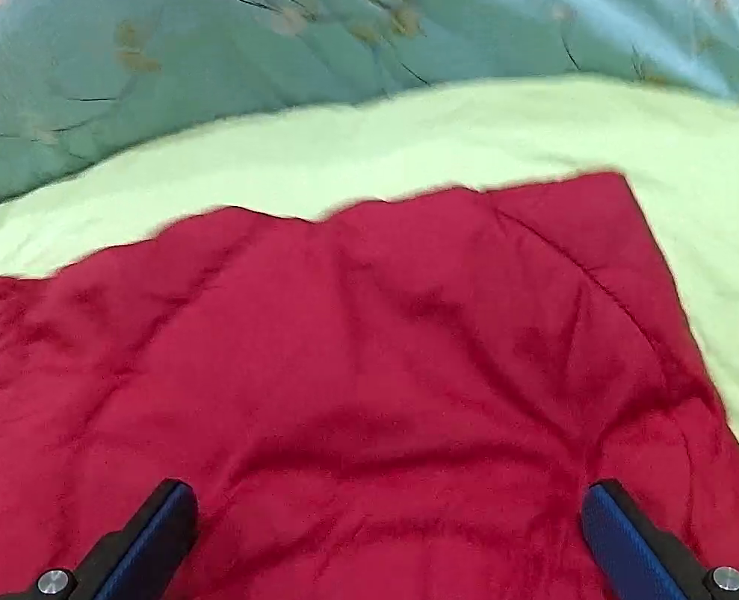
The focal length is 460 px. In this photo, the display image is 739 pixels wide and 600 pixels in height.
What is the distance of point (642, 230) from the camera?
0.424ft

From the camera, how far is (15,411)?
143 mm

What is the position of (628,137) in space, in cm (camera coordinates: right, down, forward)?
(20.1, -13.4, 30.7)

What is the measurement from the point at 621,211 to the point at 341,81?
34.3 centimetres

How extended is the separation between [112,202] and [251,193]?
169 millimetres

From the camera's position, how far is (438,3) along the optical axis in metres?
0.339

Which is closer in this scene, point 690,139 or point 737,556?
point 737,556

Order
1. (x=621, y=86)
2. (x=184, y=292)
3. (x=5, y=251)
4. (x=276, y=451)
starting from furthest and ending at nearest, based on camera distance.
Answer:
(x=5, y=251), (x=621, y=86), (x=184, y=292), (x=276, y=451)

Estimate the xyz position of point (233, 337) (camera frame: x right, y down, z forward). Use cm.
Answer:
(-4.0, 1.1, 13.2)

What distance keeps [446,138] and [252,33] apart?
21.2 cm

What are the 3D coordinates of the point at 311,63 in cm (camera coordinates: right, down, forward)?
(-5.6, -22.6, 39.4)

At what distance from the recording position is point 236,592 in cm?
9.1

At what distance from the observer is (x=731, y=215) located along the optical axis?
9.31 inches

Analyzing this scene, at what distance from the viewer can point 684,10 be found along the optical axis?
0.295 meters

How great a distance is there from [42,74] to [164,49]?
0.174 meters

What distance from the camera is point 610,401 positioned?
105 millimetres

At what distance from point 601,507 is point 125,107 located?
0.529 meters

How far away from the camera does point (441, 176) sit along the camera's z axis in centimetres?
32.1

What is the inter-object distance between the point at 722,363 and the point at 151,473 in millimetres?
244

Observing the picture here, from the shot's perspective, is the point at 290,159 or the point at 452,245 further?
the point at 290,159

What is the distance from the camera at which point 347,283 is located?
13.0 cm

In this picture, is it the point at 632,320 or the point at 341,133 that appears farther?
the point at 341,133

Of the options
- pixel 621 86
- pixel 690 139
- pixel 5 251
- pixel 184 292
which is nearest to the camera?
pixel 184 292
